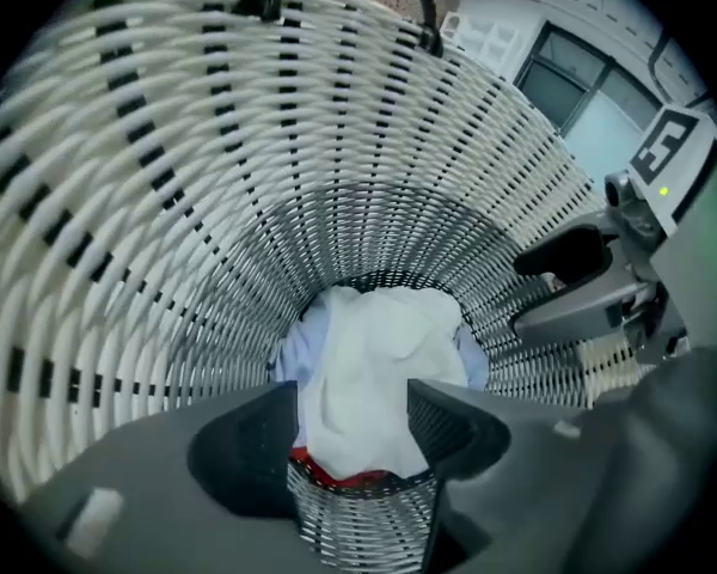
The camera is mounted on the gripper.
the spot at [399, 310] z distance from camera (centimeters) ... 23.4
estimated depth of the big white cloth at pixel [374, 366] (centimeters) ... 20.3
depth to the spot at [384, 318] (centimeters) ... 22.5
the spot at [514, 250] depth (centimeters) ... 20.4
